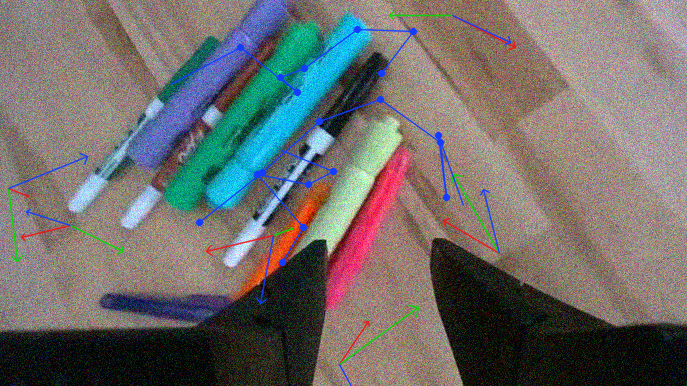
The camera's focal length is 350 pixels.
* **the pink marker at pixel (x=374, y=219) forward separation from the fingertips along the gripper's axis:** 6.2 cm.
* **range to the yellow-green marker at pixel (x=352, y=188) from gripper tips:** 6.5 cm.
